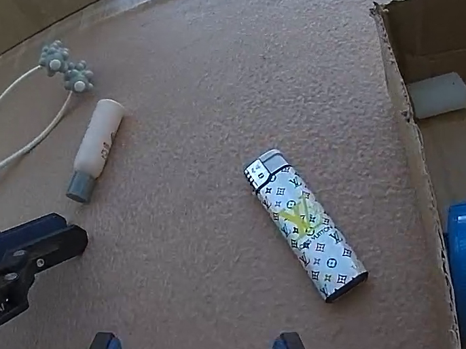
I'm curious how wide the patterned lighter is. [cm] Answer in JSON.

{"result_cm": 2}

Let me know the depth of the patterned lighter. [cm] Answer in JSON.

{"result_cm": 18}

